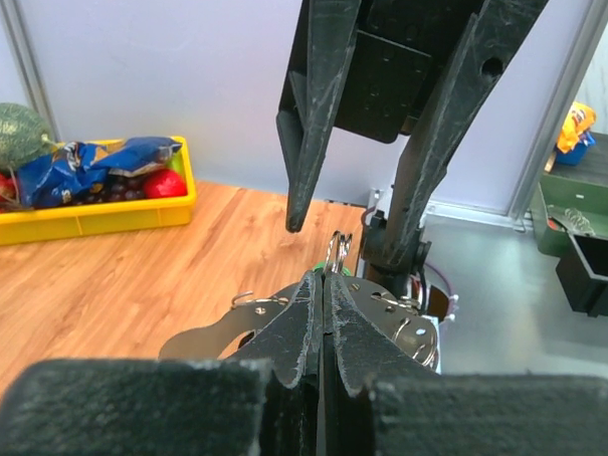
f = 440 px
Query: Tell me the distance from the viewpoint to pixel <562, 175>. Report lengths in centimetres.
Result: 283.0 cm
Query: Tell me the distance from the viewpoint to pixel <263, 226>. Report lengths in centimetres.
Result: 79.4 cm
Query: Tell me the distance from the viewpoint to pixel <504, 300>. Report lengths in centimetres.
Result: 66.8 cm
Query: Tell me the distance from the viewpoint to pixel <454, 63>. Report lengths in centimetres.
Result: 16.0 cm
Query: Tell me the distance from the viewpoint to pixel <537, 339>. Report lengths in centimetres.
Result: 60.7 cm
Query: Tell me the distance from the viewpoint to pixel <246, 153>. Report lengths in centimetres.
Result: 92.6 cm
